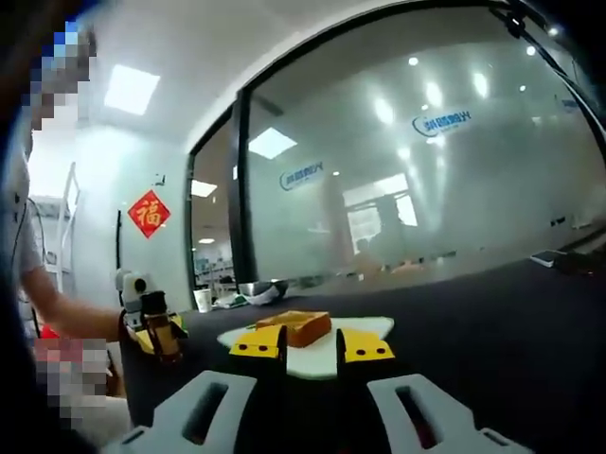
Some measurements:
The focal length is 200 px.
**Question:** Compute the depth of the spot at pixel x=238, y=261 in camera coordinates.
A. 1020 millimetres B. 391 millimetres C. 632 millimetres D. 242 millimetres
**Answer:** A. 1020 millimetres

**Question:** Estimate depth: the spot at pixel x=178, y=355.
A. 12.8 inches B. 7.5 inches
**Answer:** B. 7.5 inches

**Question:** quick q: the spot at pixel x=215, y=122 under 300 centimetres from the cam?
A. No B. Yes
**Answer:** B. Yes

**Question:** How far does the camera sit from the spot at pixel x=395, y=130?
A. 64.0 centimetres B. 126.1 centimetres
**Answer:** A. 64.0 centimetres

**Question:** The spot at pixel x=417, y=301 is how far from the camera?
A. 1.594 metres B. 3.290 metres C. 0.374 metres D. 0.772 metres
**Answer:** C. 0.374 metres

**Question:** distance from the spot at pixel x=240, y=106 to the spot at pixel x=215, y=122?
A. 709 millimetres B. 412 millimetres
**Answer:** B. 412 millimetres

